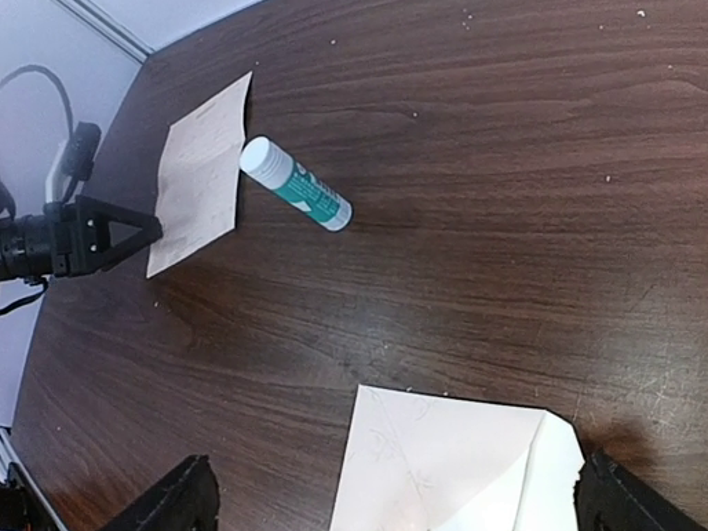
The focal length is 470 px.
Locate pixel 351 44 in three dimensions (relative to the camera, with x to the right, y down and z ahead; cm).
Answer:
(-0.4, -20.3, 39.9)

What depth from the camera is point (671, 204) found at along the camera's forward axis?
0.204 m

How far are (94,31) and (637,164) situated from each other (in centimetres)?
88.2

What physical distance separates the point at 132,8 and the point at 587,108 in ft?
2.476

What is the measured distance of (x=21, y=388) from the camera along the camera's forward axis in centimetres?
59.3

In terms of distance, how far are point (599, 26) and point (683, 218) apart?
0.154 meters

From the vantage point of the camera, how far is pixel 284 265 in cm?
34.3

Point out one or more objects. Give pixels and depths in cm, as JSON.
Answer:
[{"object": "envelope", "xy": [445, 498], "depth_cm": 22.0}]

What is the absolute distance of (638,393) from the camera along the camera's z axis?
18.7 centimetres

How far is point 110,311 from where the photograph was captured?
1.562ft

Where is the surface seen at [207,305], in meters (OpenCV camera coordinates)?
(-0.123, 0.034, 0.380)

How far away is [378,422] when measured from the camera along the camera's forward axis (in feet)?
0.849

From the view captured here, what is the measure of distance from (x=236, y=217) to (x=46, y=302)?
44.5 centimetres

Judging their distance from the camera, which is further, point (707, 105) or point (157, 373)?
point (157, 373)

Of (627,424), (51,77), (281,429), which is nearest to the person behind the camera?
(627,424)

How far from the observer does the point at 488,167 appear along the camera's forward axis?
0.276 metres

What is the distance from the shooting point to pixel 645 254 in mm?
206

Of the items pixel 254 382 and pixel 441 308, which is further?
pixel 254 382
